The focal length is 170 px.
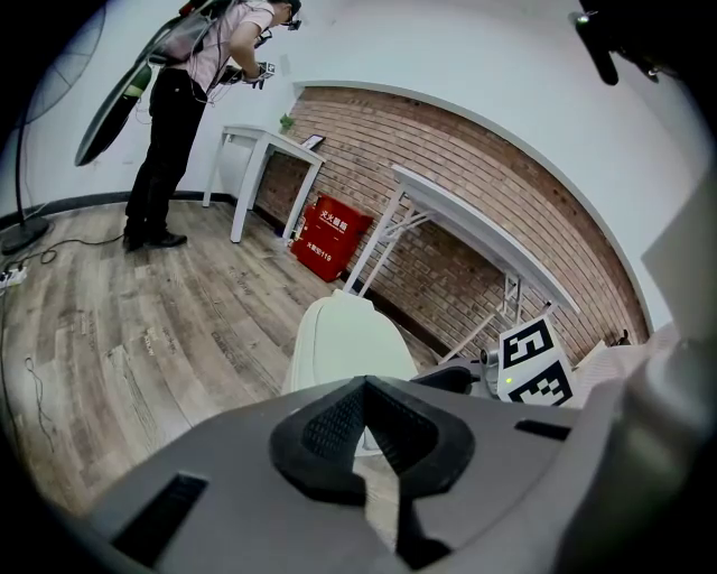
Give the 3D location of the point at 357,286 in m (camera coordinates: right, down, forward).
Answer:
(-0.017, -0.018, 1.300)

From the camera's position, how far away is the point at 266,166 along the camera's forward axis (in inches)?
56.17

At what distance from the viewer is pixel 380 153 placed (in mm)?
987

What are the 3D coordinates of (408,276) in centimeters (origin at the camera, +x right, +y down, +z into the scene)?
(32.9, -8.5, 112.5)

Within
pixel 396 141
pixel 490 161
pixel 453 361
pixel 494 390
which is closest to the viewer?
pixel 494 390

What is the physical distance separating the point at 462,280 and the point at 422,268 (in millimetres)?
266

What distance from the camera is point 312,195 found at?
4.207 feet

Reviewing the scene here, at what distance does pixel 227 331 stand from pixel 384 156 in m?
1.34

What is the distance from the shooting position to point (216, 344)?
1.561 feet

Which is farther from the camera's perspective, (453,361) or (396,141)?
(396,141)

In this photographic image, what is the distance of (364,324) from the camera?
13.34 inches

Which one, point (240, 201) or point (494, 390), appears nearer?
point (494, 390)

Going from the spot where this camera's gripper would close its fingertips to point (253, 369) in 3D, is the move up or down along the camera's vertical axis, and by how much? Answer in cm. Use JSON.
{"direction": "down", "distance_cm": 22.2}

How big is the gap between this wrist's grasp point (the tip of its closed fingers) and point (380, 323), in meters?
0.26

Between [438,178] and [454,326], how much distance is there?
0.98m

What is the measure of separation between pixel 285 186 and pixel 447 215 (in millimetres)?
1510

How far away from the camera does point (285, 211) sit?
4.739 feet

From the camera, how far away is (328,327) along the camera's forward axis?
0.29 m

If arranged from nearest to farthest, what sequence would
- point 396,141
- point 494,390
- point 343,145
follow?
point 494,390 < point 396,141 < point 343,145

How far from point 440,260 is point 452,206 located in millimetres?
601

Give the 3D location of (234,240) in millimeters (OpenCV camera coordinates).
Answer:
(-873, -337, 995)

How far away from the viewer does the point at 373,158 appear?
1.02 metres

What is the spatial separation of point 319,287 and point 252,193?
144.8 centimetres

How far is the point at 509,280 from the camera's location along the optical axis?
79.6 cm

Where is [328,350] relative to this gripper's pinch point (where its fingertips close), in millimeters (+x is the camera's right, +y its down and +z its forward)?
(-57, 43, 144)

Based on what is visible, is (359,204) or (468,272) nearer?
(468,272)

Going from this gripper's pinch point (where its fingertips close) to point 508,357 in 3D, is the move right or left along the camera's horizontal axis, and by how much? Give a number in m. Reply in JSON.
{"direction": "right", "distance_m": 0.139}
